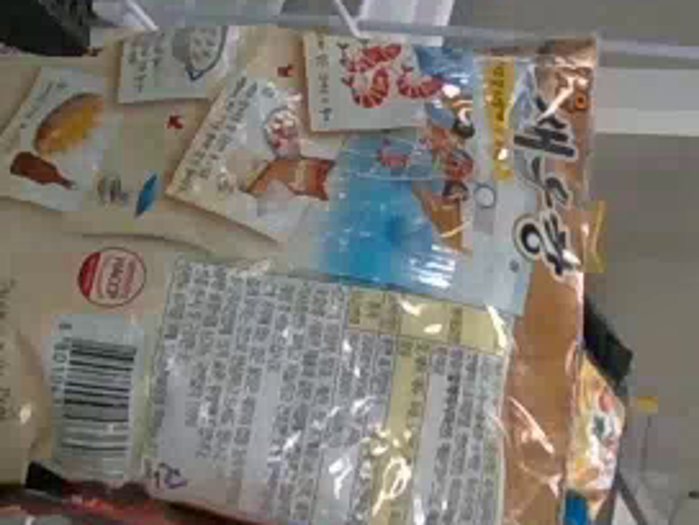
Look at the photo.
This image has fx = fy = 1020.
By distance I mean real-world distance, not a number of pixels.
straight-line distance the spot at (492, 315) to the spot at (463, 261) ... 15 millimeters
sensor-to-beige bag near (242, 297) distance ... 247 millimeters
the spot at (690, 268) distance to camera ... 1572 millimeters
